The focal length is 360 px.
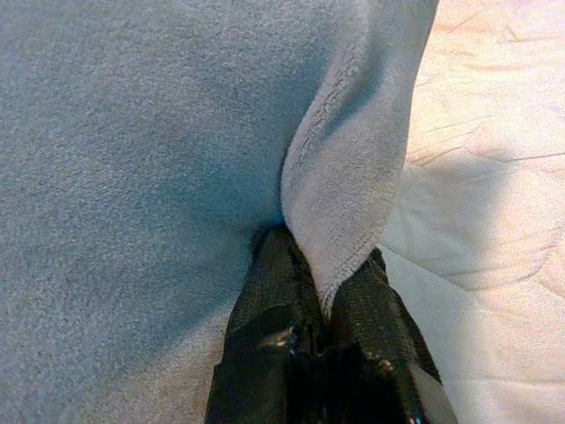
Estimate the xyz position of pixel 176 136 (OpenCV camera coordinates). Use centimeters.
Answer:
(-2.1, -1.4, 7.0)

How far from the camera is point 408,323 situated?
6.2cm

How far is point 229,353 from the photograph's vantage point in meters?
0.06

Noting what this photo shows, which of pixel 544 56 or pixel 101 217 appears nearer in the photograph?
pixel 101 217

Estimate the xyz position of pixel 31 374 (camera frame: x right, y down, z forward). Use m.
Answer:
(-0.046, 0.030, 0.065)

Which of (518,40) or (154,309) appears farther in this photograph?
(518,40)

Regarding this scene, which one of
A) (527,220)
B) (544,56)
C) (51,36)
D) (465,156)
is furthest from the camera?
(544,56)

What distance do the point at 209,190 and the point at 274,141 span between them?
0.059ft

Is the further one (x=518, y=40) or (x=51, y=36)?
(x=518, y=40)

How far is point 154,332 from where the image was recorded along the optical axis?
76 mm

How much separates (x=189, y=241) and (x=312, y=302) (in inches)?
1.20

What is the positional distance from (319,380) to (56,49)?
0.248 feet

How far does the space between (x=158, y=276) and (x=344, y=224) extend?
1.58 inches

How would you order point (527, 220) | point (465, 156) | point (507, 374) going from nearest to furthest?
point (507, 374), point (527, 220), point (465, 156)

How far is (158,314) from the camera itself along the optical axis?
7.6 cm

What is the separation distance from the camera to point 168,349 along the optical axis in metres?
0.08

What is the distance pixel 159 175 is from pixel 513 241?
0.732ft

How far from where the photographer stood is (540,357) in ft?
0.58

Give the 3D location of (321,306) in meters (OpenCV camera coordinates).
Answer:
(0.007, 0.018, 0.067)

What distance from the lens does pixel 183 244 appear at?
77 mm

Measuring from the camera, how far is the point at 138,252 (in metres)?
0.07

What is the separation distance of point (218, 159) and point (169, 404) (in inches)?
2.01

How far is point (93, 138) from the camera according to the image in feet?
0.22
